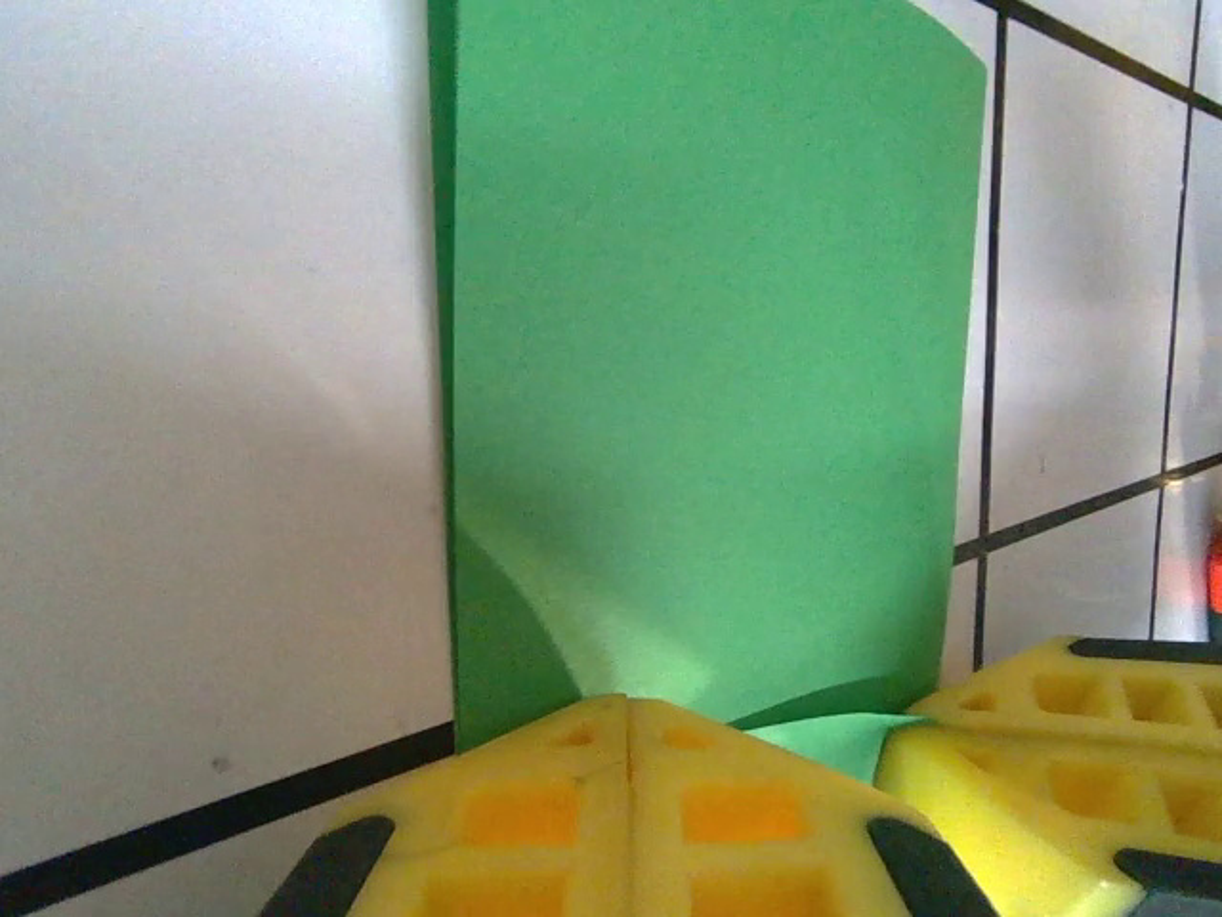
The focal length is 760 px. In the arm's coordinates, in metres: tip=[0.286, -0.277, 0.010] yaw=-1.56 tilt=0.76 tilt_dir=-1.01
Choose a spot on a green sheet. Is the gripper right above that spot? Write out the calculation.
Green sheet: pixel (715, 201)
Where the gripper would land: (611, 733)
Offset right in the image ≈ 0.016 m
Offset up in the image ≈ 0.067 m
Image right, in the arm's axes = (cos(yaw), sin(yaw)) = (cos(-1.56), sin(-1.56)) = (0.011, -1.000)
Image up, in the arm's axes = (-sin(yaw), cos(yaw)) = (1.000, 0.011)
Move = offset right × image right + offset up × image up = 0.016 × (0.011, -1.000) + 0.067 × (1.000, 0.011) = (0.067, -0.015) m
Target = tip + move = (0.286, -0.277) + (0.067, -0.015) = (0.353, -0.292) m
Distance to move = √(0.067² + (-0.015)²) = 0.069 m
Lined up (within 0.02 m)? 0.069 ≥ 0.02, so no
